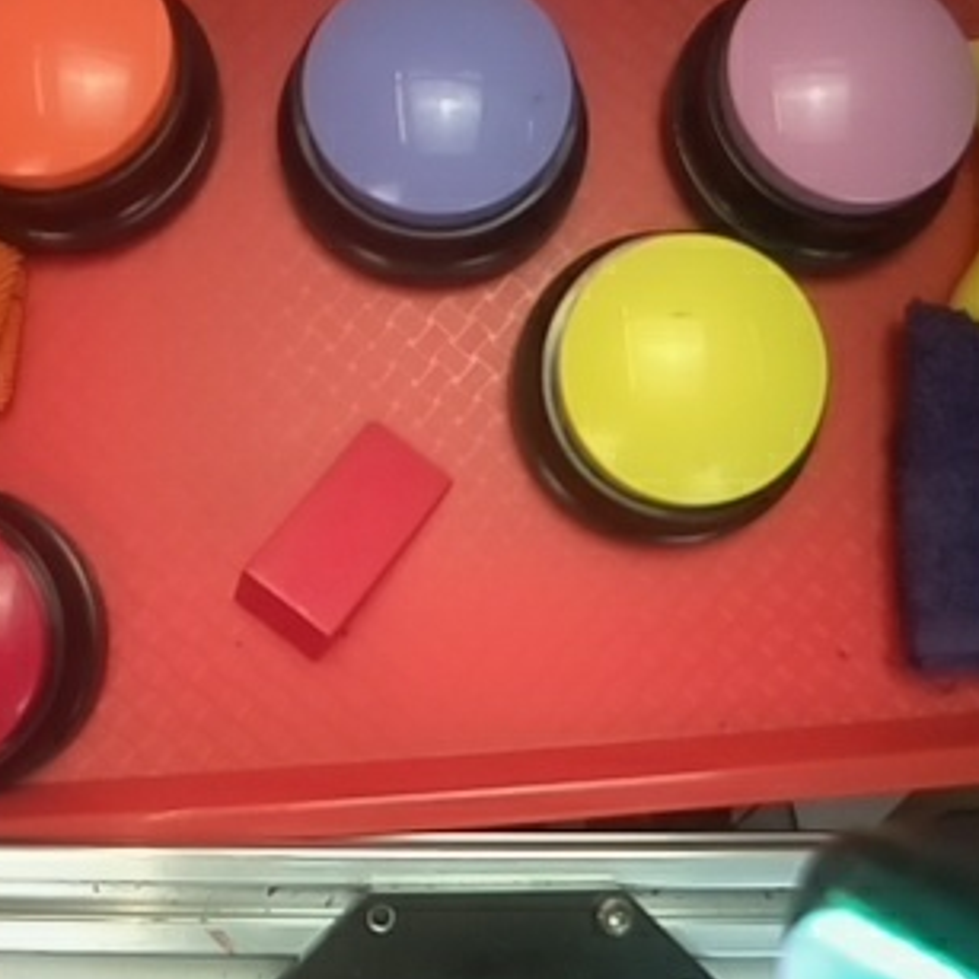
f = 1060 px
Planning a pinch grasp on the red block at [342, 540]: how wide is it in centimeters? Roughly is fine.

3

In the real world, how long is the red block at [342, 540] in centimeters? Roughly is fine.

6

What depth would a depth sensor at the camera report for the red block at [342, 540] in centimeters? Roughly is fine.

28

